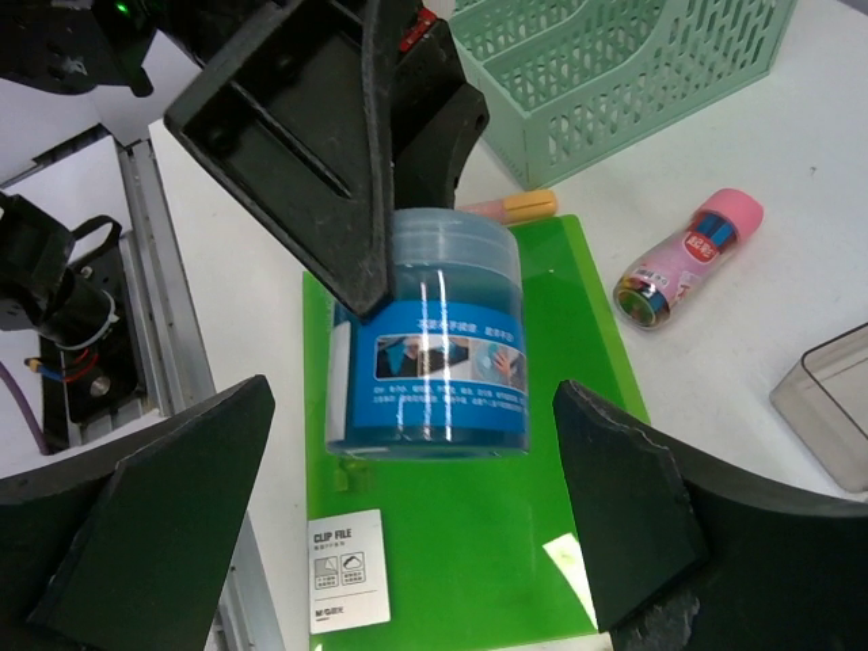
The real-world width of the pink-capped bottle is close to 1.6 in.
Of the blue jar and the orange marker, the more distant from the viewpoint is the orange marker.
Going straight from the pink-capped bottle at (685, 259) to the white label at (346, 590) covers 12.7 in.
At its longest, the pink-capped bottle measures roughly 5.0 in.
